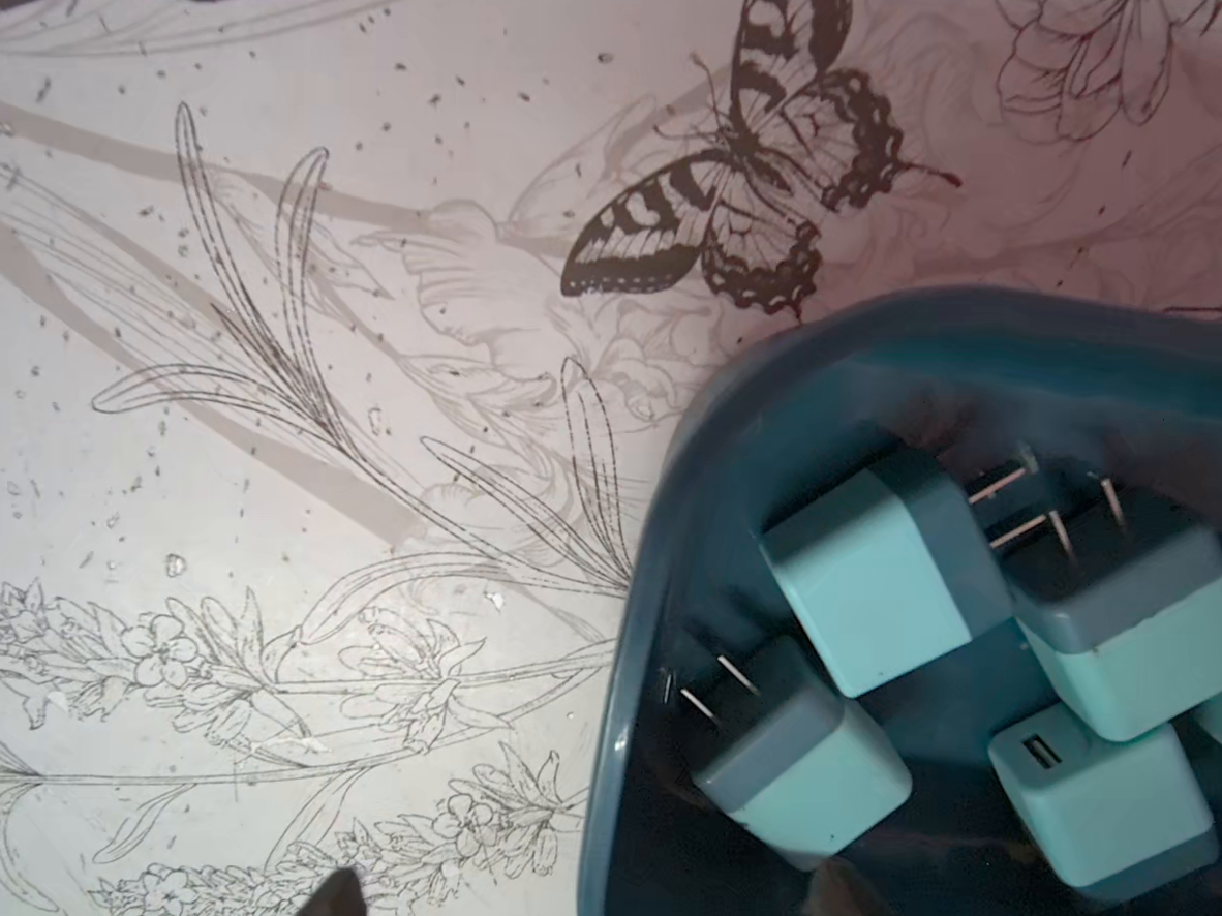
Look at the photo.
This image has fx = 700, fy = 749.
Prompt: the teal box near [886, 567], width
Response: 4.4 cm.

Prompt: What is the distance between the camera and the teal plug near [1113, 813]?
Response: 18.7 cm.

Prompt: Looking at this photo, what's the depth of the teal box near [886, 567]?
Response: 16.0 cm.

